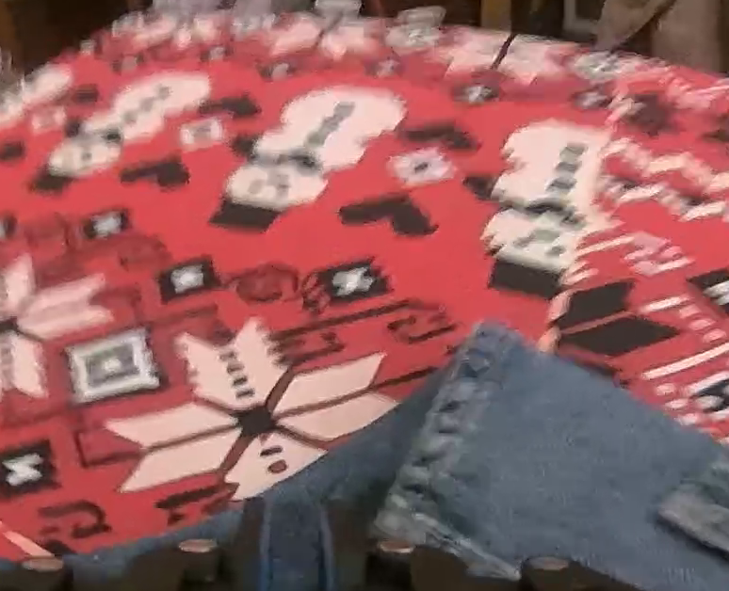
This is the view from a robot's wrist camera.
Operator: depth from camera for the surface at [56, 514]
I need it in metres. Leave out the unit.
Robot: 0.195
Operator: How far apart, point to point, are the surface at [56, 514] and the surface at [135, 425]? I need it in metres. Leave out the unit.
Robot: 0.041
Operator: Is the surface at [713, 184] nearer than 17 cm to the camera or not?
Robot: No
